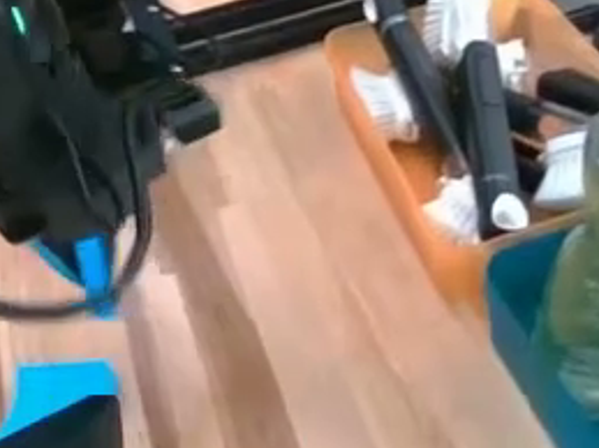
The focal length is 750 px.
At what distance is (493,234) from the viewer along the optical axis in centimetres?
48.1

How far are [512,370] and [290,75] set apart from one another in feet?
1.189

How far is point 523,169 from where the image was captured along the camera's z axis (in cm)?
55.0

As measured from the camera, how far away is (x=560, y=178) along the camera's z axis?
0.490m

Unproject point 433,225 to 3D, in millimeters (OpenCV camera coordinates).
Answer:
(91, 2, 506)

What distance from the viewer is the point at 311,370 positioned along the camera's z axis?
486mm

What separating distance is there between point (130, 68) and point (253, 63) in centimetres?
11.2

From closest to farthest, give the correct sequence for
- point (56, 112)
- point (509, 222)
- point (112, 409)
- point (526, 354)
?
point (112, 409)
point (56, 112)
point (526, 354)
point (509, 222)

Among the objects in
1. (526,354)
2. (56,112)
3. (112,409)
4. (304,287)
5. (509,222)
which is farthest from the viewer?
(304,287)

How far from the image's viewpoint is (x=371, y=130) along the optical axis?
0.579m

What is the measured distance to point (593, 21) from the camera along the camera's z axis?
0.657m

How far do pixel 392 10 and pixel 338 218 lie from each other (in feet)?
0.549

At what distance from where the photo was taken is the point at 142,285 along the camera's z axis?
0.551 m

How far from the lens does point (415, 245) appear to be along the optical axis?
542 millimetres

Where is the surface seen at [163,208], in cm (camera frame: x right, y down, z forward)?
(-10.7, -1.1, 60.1)

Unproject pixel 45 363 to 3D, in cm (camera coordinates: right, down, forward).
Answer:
(-17.3, 9.6, 50.9)

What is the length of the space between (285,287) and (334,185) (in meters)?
0.106

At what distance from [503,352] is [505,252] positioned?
2.48 inches

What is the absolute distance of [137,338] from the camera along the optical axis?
20.40 inches

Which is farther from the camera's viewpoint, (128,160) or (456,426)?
(456,426)

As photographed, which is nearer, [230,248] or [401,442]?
[401,442]

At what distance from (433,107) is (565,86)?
100 millimetres
